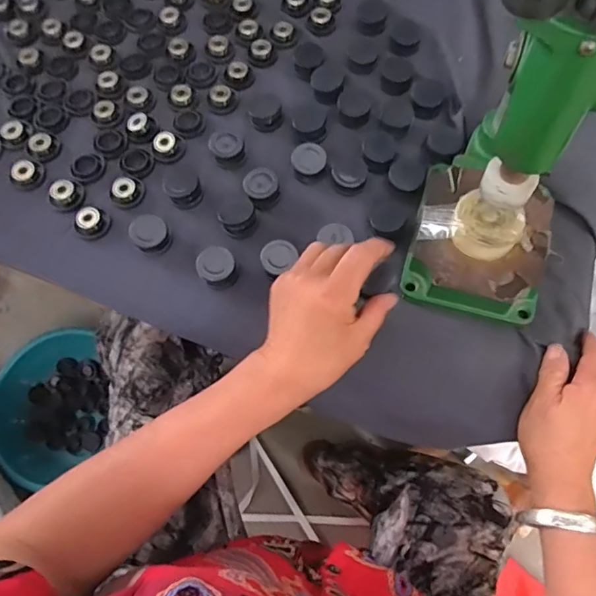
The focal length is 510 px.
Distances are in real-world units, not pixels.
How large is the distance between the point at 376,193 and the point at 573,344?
8.87 inches

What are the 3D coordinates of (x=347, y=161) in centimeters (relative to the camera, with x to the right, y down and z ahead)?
(5.1, -13.3, 51.8)

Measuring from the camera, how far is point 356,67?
559 millimetres

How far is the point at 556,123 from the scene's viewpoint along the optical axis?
307 mm

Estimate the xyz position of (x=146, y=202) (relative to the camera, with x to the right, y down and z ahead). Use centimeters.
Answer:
(-14.2, -8.8, 49.9)

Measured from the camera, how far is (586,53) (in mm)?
260

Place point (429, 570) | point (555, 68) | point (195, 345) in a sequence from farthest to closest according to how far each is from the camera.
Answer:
point (195, 345)
point (429, 570)
point (555, 68)

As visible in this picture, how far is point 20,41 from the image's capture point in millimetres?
608

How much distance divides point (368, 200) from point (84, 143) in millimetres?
292

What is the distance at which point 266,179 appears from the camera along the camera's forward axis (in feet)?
1.599

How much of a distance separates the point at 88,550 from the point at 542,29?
1.353ft

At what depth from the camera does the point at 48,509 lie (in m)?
0.331

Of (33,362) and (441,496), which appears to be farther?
(33,362)

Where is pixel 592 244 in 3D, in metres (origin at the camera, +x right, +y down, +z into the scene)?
(0.275, -0.048, 0.461)

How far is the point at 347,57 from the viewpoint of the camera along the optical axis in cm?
56.5

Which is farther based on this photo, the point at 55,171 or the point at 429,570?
the point at 55,171

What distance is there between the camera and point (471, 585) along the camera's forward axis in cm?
40.3

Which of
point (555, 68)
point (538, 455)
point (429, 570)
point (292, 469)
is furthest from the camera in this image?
point (292, 469)

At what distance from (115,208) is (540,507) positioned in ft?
1.474

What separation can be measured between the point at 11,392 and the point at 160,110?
23.19 inches

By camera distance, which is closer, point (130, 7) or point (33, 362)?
point (130, 7)

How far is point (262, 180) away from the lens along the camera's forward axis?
488 mm

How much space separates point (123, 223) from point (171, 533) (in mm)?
290
